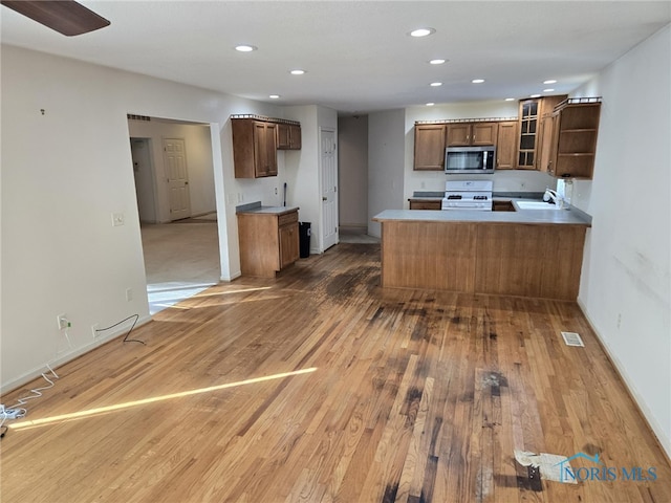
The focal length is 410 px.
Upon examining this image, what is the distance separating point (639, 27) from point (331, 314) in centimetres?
342

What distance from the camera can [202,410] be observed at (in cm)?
275

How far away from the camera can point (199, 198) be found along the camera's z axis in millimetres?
11938

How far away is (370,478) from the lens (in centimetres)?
213

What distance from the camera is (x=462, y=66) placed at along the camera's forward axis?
380 centimetres

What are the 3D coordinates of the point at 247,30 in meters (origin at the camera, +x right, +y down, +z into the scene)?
(-0.55, -1.39, 2.60)

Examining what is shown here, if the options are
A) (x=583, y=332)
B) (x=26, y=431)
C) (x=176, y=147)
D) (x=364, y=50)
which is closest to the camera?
(x=26, y=431)

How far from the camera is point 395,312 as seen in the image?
447 centimetres

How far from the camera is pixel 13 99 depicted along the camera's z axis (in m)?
2.88

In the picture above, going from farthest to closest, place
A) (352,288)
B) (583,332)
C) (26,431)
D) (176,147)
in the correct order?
(176,147)
(352,288)
(583,332)
(26,431)

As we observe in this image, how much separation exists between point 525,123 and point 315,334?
4.82 m

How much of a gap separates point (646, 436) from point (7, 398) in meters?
4.14

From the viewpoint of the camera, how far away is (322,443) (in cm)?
240

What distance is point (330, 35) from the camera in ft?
8.94

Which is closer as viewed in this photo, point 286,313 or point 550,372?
point 550,372

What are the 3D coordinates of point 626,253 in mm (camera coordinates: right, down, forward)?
(2197, 12, 3127)

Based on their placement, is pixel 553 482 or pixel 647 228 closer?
pixel 553 482

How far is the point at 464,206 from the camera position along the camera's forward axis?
6965 millimetres

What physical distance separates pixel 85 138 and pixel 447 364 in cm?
351

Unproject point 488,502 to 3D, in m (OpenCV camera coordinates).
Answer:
(0.72, 1.19, 1.96)

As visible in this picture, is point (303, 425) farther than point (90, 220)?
No

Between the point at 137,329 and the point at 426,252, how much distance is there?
10.9ft

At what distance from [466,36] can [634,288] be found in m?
2.12
